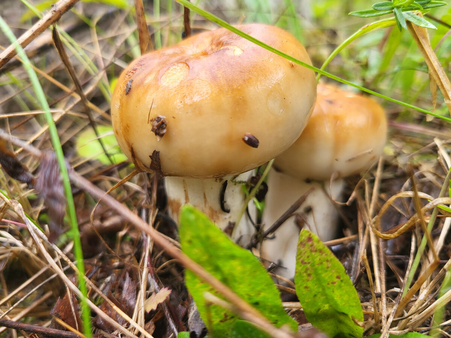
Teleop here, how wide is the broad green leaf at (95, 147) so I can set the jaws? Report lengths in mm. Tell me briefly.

Approximately 18 mm.

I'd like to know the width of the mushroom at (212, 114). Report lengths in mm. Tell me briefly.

63 mm

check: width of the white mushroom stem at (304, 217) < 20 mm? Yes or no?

No

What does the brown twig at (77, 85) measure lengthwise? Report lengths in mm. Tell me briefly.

Roughly 59 mm.

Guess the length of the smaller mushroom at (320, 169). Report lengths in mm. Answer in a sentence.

My estimate is 74 mm.

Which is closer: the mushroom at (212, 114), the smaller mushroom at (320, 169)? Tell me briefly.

Closer: the mushroom

